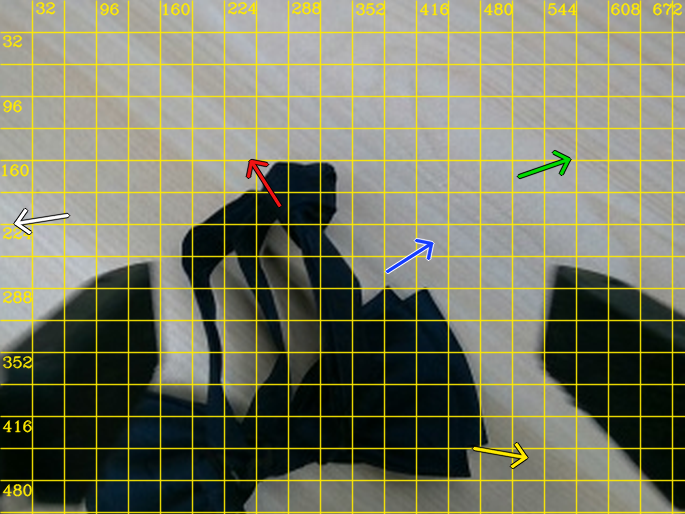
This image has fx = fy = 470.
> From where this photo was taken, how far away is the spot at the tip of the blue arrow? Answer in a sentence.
The camera is separated from the spot at the tip of the blue arrow by 0.15 m.
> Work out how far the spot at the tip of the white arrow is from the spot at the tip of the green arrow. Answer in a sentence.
The real-world distance between the spot at the tip of the white arrow and the spot at the tip of the green arrow is approximately 0.18 m.
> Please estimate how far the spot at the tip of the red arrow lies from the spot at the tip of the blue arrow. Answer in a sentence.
Going straight from the spot at the tip of the red arrow to the spot at the tip of the blue arrow covers 0.06 m.
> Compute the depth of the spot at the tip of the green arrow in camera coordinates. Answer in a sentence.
Seen from the camera, the spot at the tip of the green arrow lies at a depth of 0.15 m.
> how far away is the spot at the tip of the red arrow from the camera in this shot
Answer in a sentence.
The camera depth at the spot at the tip of the red arrow is 0.15 m.
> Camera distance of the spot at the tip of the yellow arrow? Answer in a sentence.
Looking through the camera, the spot at the tip of the yellow arrow is about 0.14 m away.
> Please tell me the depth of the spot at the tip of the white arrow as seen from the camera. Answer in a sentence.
The distance from the camera to the spot at the tip of the white arrow comes out to 0.14 m.
